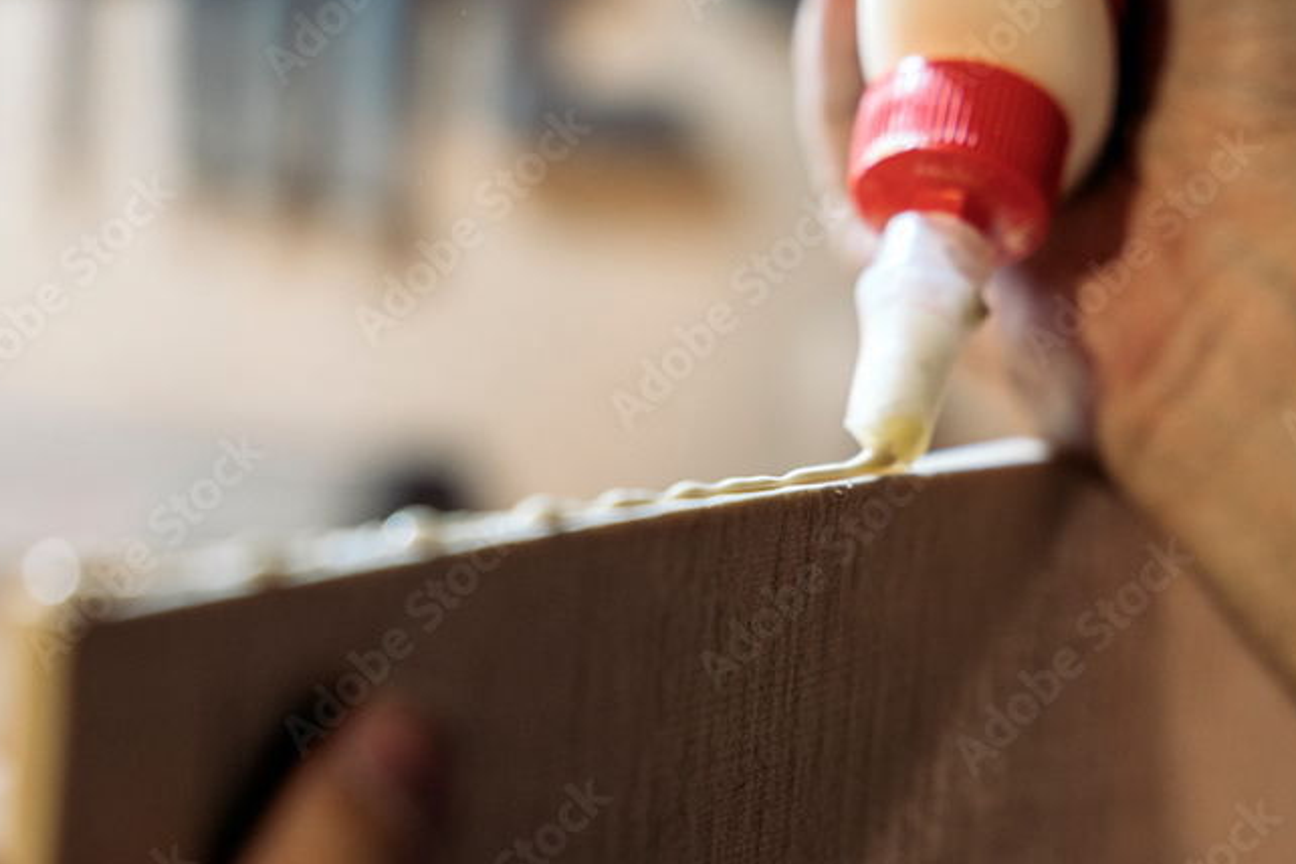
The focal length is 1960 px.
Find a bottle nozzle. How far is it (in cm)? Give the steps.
Location: (913, 330)
Endpoints: (881, 455), (943, 217)
Size in the image = sqrt((943 - 881)^2 + (455 - 217)^2) = 246 px
Actual size: about 3.2 cm
Depth = focal length * actual size / size in the image = 1960 * 3.2 / 246 = 25.5 cm
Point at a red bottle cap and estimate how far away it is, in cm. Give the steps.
Location: (959, 150)
Endpoints: (856, 122), (1058, 176)
Size in the image = sqrt((1058 - 856)^2 + (176 - 122)^2) = 209 px
Actual size: about 2.8 cm
Depth = focal length * actual size / size in the image = 1960 * 2.8 / 209 = 26.3 cm
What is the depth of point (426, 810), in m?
0.182
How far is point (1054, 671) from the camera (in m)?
0.288
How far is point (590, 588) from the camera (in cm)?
19.5
